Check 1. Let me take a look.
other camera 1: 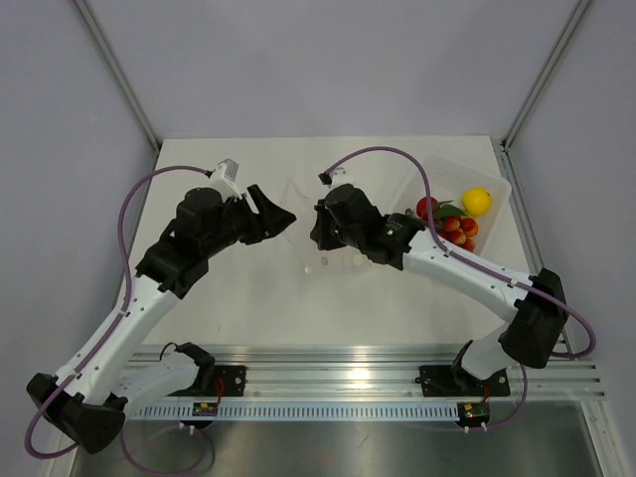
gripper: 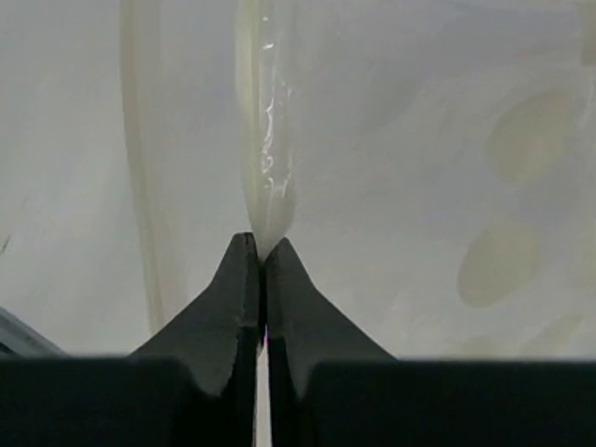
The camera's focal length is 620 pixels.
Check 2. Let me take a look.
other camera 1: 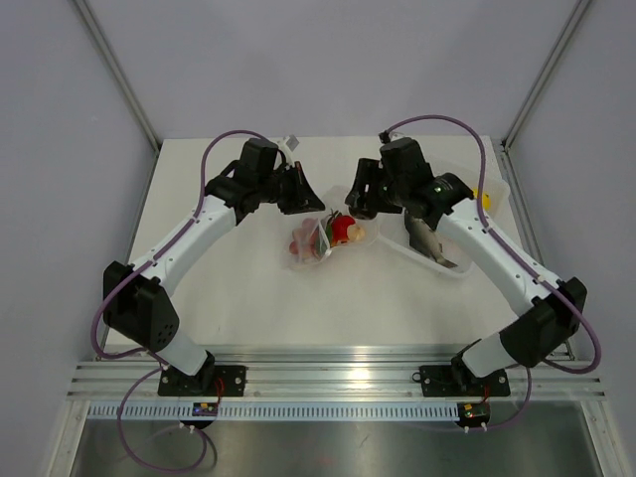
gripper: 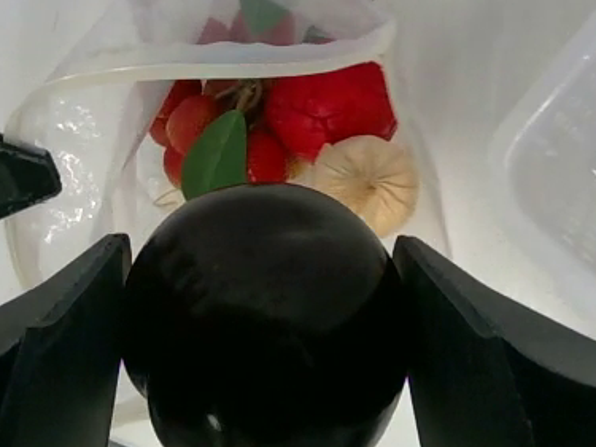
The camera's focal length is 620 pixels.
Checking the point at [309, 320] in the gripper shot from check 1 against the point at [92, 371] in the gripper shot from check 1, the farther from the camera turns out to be the point at [309, 320] in the gripper shot from check 1.
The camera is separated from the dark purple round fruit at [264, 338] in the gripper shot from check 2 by 4.2 inches.
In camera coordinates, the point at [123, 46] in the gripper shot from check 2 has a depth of 7.1 inches.
